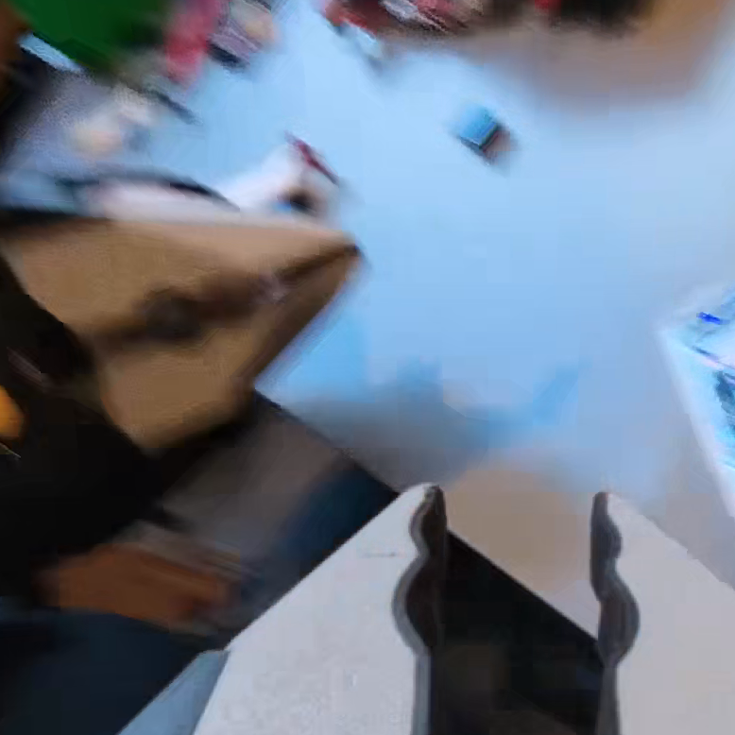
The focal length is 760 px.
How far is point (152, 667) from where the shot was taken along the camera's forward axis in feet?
1.139

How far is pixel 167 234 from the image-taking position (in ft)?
0.733

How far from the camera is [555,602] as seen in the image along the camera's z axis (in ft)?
0.739

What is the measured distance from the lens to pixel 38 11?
826mm

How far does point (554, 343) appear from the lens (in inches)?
11.22

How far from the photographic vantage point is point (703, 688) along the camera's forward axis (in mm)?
76

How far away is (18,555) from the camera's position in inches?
15.06

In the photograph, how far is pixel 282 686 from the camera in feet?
0.282
